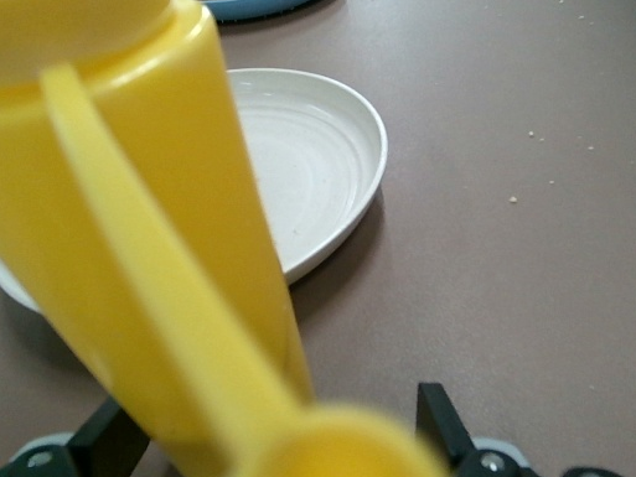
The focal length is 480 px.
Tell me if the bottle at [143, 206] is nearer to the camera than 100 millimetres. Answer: yes
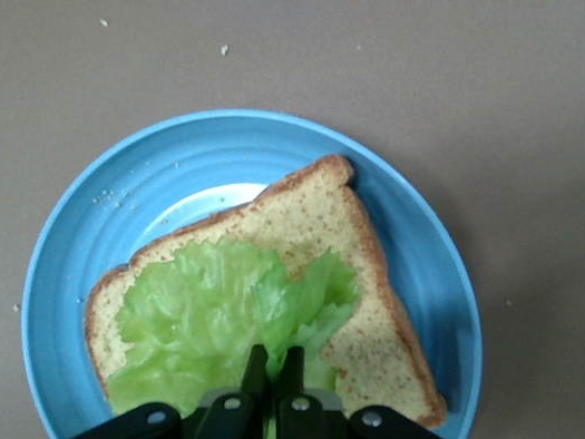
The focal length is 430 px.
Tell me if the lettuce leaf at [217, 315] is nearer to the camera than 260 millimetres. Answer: yes
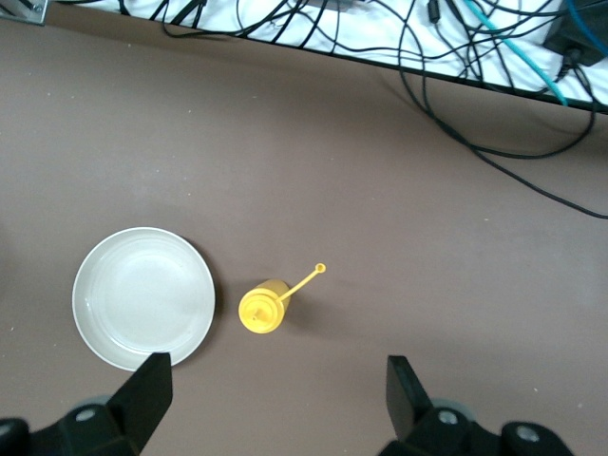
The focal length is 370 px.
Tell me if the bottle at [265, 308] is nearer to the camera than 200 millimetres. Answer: no
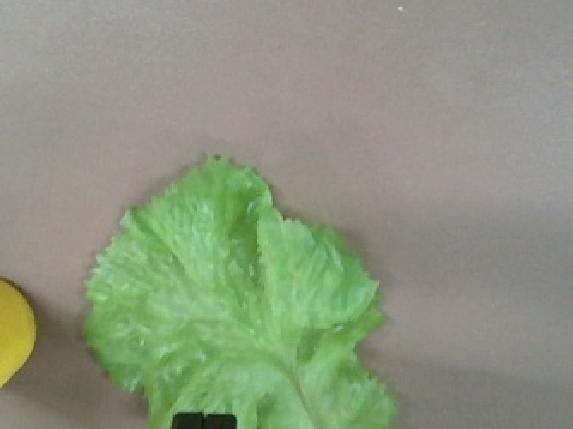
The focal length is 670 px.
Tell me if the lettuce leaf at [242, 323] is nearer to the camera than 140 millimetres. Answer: no
